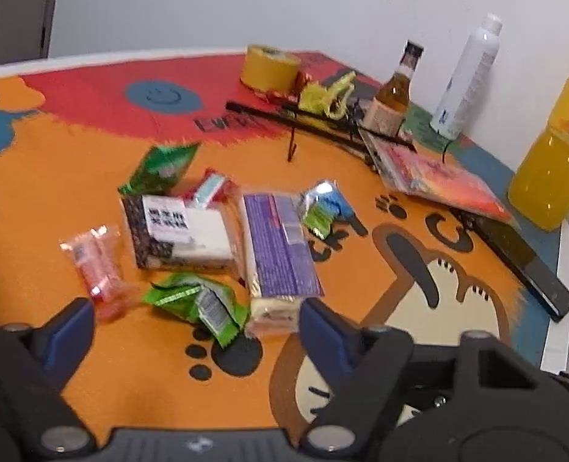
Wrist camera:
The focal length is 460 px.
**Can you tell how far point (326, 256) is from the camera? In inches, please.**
14.9in.

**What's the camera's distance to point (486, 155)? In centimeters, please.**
Somewhere near 79.4cm.

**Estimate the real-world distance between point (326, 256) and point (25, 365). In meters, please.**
About 0.315m apart.

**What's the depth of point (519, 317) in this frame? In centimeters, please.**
41.9cm, roughly.

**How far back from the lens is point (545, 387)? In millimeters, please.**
It's 76mm away.

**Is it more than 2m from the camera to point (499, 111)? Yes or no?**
no

